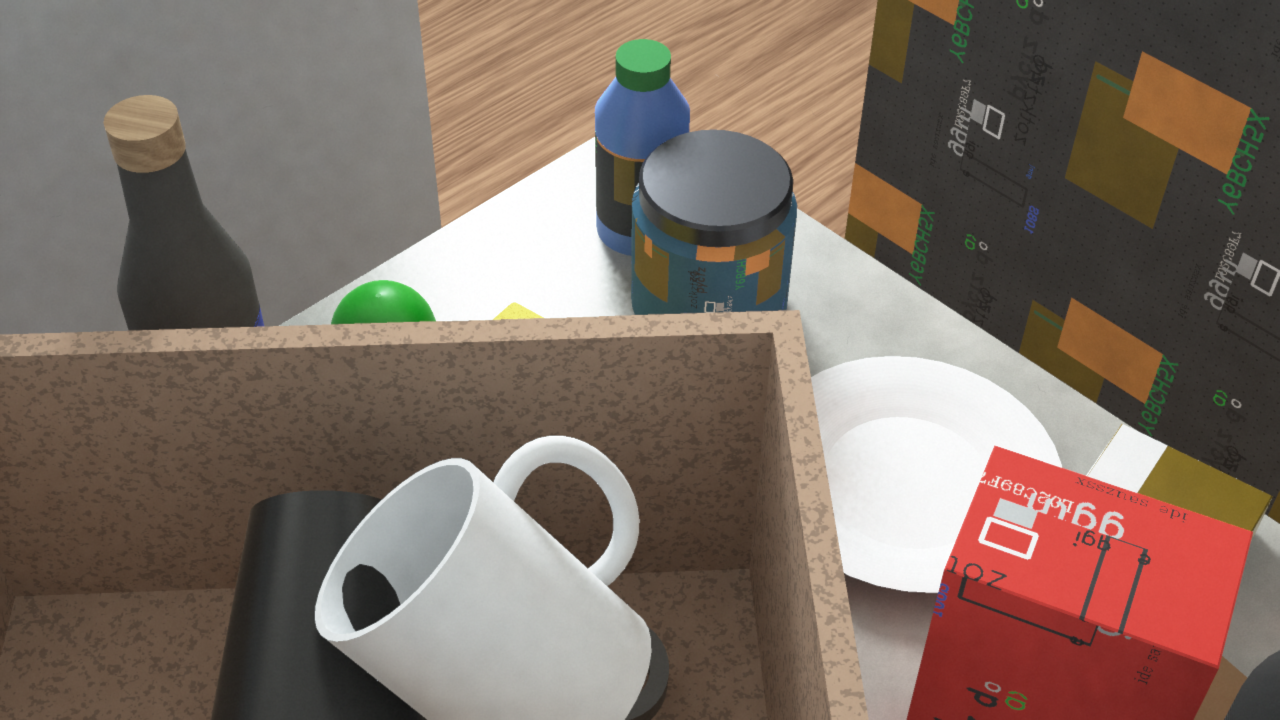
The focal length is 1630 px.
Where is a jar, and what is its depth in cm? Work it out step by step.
Location: (712, 226)
Edge pixels: (632, 222), (795, 222)
Span in the image = 795 − 632 = 163 px
True span ≈ 8.6 cm
Distance = focal length × true span / span in the image = 1630 × 8.6 / 163 = 86.0 cm
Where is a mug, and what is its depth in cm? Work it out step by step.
Location: (494, 597)
Edge pixels: (324, 578), (615, 578)
Span in the image = 615 − 324 = 291 px
True span ≈ 11.1 cm
Distance = focal length × true span / span in the image = 1630 × 11.1 / 291 = 62.2 cm
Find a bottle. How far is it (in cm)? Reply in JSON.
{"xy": [632, 132], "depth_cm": 89.2}
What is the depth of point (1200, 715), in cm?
72.4
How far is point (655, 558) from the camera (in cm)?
79.0
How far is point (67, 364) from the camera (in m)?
0.67
